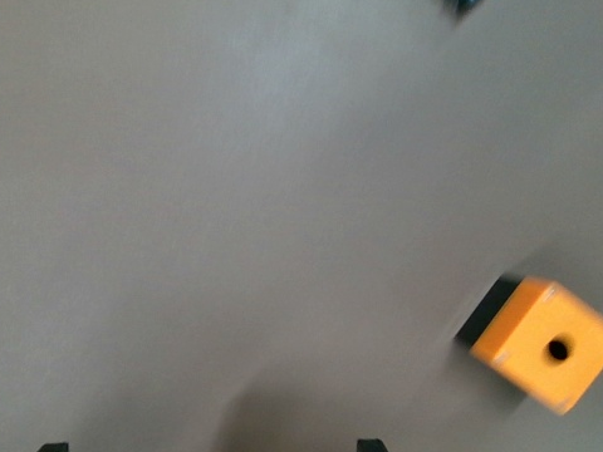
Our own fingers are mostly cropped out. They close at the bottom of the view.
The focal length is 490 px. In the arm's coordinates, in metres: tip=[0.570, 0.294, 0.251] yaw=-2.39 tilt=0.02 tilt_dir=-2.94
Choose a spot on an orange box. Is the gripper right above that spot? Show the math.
Orange box: pixel (532, 328)
Where the gripper would land: (224, 306)
Gap right in the image ≈ 0.232 m
Gap up in the image ≈ -0.010 m
Image right, in the arm's axes = (cos(yaw), sin(yaw)) = (cos(-2.39), sin(-2.39)) = (-0.731, -0.683)
Image up, in the arm's axes = (-sin(yaw), cos(yaw)) = (0.683, -0.731)
Move = gap right × image right + gap up × image up = 0.232 × (-0.731, -0.683) + (-0.010) × (0.683, -0.731) = (-0.176, -0.151) m
Target = tip + move = (0.570, 0.294) + (-0.176, -0.151) = (0.394, 0.143) m
Length of the move = √((-0.176)² + (-0.151)²) = 0.232 m
Lined up (within 0.02 m)? 0.232 ≥ 0.02, so no
